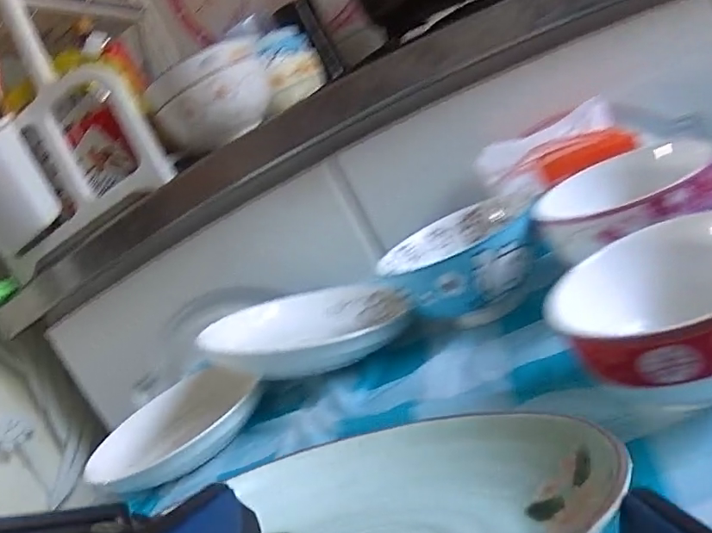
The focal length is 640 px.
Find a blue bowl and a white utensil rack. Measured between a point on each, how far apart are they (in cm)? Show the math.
Blue bowl: at (465, 264), depth ≈ 37.7 cm
White utensil rack: at (20, 15), depth ≈ 49.7 cm
Offset across the image ≈ 52.8 cm
Depth offset = 49.7 - 37.7 = 12.0 cm
Distance = √(offset across the image² + depth offset²) = √(52.8² + 12.0²) = 54.1 cm
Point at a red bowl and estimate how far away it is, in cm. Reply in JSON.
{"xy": [685, 300], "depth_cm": 25.8}
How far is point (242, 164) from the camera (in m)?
0.539
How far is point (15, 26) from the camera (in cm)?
49.7
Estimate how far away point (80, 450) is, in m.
0.722
